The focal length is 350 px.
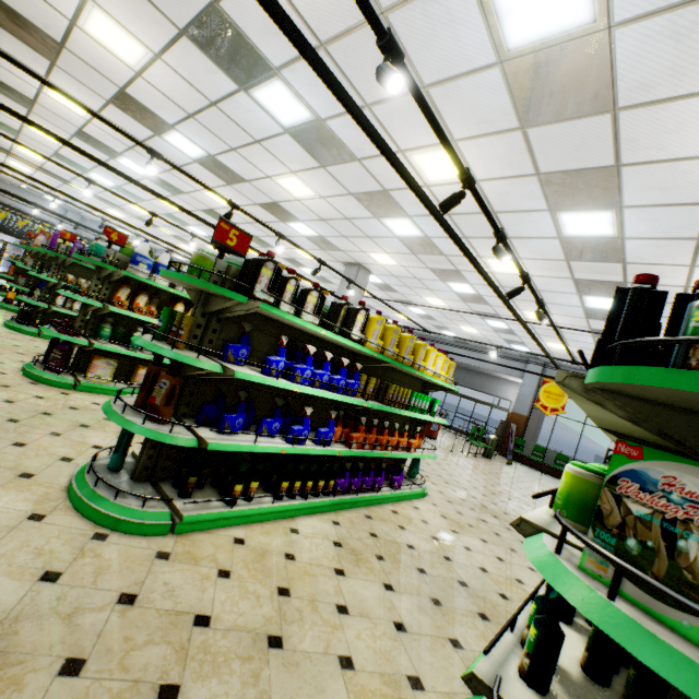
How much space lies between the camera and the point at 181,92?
571cm

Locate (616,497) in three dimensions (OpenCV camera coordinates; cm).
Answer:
(74, 41, 97)

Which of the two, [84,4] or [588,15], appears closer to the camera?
[588,15]

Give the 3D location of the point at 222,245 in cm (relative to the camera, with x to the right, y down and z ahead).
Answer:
(-110, -90, 302)

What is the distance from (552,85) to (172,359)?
4.59 metres

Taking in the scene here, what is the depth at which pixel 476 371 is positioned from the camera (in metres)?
22.0

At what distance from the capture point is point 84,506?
2.57 m

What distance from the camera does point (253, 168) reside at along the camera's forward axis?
24.6 ft

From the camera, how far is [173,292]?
19.2ft

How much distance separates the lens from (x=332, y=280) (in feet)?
50.1

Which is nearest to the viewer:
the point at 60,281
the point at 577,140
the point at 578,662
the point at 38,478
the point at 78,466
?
the point at 578,662

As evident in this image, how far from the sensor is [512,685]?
1.30 m

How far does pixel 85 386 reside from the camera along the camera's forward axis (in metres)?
5.24

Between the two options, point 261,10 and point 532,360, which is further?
point 532,360

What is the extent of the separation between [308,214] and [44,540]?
27.0ft

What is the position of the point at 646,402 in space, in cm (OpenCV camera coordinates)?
(92, 17, 109)

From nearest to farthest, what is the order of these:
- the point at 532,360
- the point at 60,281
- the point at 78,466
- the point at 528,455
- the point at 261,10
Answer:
the point at 78,466 → the point at 261,10 → the point at 60,281 → the point at 528,455 → the point at 532,360

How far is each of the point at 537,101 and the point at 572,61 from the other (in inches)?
19.9

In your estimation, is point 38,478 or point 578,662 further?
point 38,478

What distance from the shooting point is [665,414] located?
1.05 meters

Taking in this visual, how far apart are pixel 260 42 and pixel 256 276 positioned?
3330 millimetres

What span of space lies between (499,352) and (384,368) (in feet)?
49.6

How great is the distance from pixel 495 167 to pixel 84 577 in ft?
19.9
